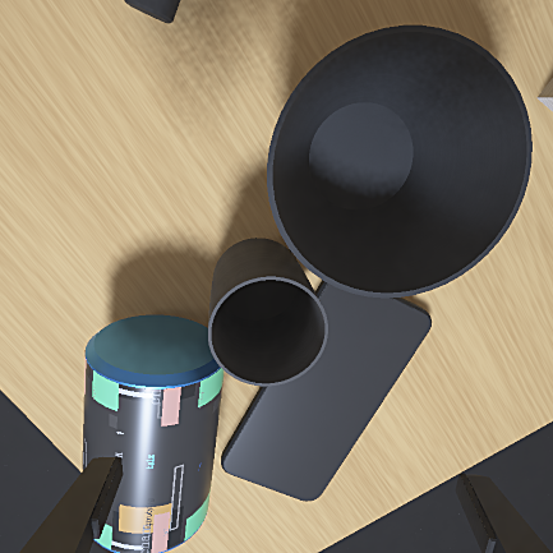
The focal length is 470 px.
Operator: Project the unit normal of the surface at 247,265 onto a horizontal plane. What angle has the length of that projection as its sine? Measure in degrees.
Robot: 89
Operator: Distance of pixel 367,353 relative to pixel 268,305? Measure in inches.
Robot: 2.8
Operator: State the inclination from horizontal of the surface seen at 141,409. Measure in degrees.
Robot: 4
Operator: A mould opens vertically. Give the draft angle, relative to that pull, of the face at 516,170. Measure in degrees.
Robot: 12
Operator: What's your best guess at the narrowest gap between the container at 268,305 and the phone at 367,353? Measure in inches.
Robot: 0.3
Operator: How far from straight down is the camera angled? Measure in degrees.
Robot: 21
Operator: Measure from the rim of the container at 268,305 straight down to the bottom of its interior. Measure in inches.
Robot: 2.7
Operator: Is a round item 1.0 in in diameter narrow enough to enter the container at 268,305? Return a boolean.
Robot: true
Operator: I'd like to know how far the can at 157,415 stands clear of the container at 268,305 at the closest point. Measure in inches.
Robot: 0.2
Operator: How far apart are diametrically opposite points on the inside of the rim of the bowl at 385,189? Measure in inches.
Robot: 4.5
